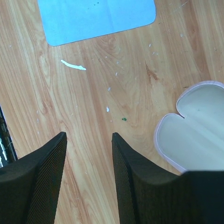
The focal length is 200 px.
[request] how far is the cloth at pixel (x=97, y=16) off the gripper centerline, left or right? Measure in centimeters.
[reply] 0.6 cm right
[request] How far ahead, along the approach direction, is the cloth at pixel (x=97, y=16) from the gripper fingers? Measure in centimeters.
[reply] 17.0 cm
